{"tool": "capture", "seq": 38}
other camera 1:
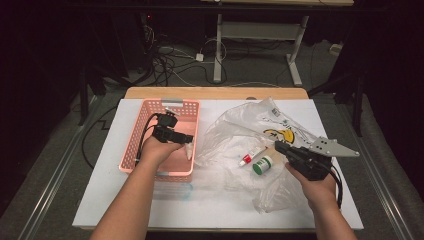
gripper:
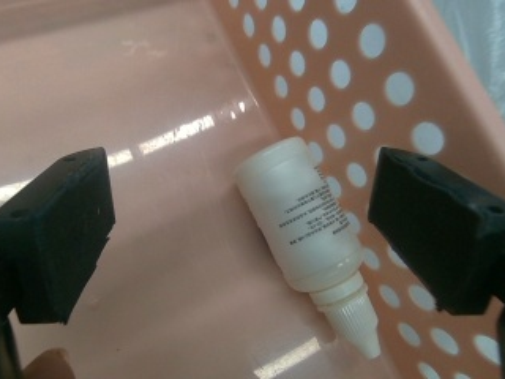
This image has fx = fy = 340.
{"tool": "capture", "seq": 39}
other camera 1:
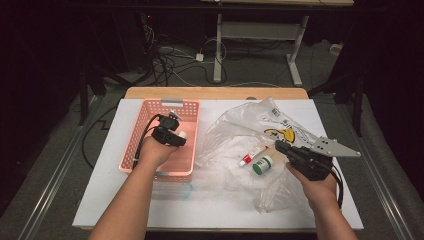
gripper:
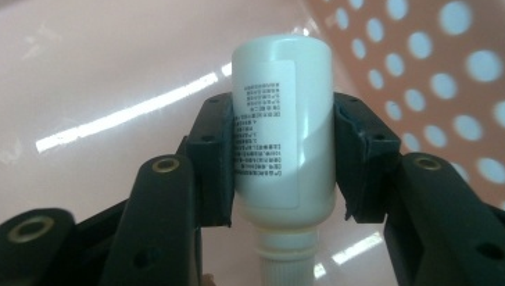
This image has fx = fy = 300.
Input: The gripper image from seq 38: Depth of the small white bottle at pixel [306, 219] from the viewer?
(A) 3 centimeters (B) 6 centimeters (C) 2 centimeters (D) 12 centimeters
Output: (D) 12 centimeters
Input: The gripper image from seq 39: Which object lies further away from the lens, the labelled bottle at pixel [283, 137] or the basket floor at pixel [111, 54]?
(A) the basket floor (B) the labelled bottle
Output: (A) the basket floor
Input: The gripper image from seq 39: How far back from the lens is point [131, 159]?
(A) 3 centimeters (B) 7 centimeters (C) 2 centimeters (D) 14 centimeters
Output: (D) 14 centimeters
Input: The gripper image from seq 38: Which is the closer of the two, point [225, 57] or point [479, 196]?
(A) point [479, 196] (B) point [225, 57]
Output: (A) point [479, 196]
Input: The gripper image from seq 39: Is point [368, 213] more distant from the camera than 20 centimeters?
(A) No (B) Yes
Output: (A) No
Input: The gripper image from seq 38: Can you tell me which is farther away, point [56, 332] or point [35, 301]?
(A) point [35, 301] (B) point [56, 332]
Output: (B) point [56, 332]
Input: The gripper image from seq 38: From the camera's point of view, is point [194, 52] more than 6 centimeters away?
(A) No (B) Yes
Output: (B) Yes
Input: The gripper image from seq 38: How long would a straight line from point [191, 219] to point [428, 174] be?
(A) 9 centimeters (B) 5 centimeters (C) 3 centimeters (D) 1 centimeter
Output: (A) 9 centimeters
